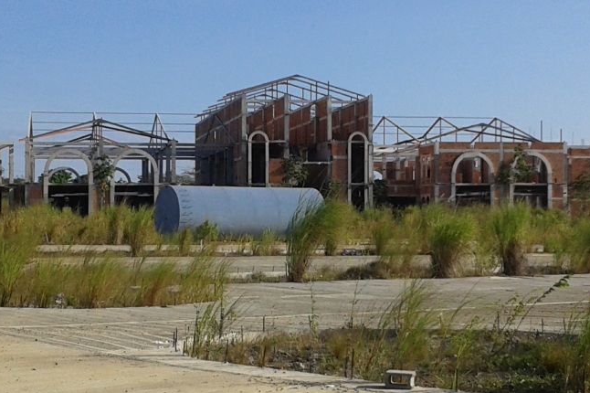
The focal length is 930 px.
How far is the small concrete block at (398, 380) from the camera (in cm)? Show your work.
Edges: (384, 378), (415, 379)
Physical size ≈ 24.1 cm
Size in the image = √((415 − 384)² + (379 − 378)²) = 31 px
Depth = focal length × physical size ÷ size in the image = 930 × 24.1 ÷ 31 = 723.0 cm
